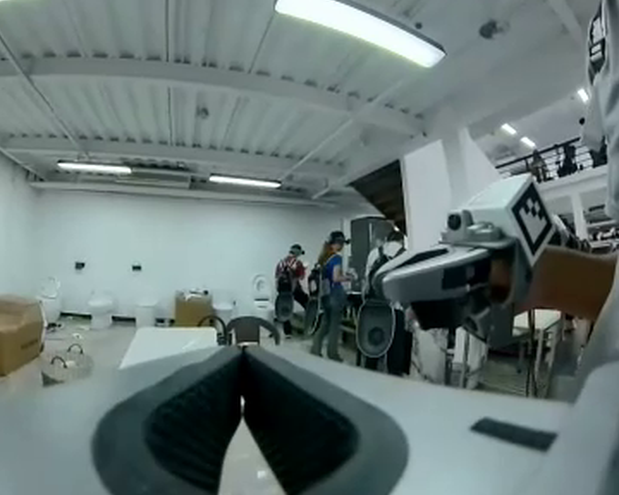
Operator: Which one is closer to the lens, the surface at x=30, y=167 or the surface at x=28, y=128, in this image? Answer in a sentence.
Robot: The surface at x=28, y=128 is in front.
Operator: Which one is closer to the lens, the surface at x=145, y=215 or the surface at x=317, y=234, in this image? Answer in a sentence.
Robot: The surface at x=145, y=215 is in front.
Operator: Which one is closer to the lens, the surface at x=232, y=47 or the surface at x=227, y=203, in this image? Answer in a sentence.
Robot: The surface at x=232, y=47 is in front.
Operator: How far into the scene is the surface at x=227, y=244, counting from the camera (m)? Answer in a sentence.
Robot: It's about 4.76 m away.
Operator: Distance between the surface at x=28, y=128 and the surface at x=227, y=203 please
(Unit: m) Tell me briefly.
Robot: Around 3.60 m, point to point.
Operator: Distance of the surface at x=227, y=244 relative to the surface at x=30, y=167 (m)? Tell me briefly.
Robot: About 3.91 m, straight-line.
